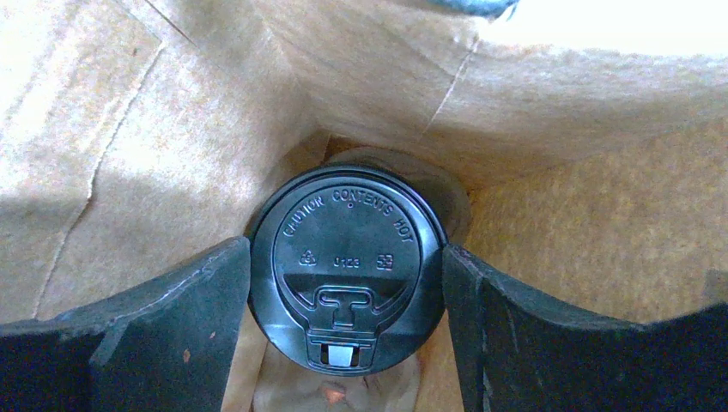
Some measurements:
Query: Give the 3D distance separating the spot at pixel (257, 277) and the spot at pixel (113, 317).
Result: About 6.9 centimeters.
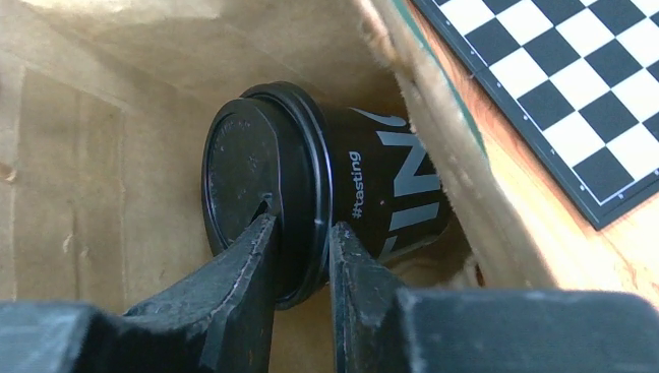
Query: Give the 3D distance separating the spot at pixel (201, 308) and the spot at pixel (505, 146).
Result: About 35.3 centimeters.
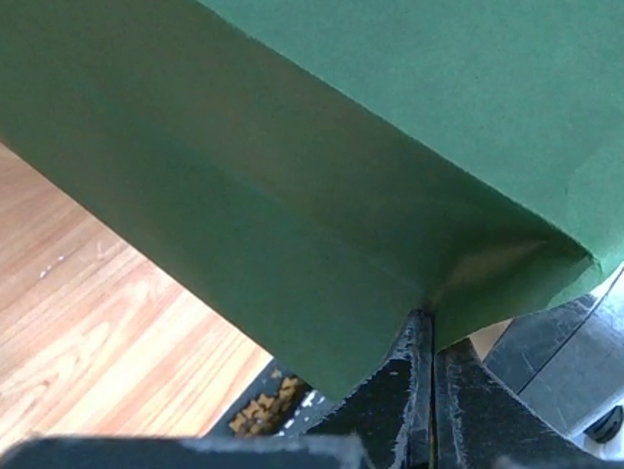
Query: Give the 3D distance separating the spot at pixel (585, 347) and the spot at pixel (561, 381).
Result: About 1.0 centimeters.
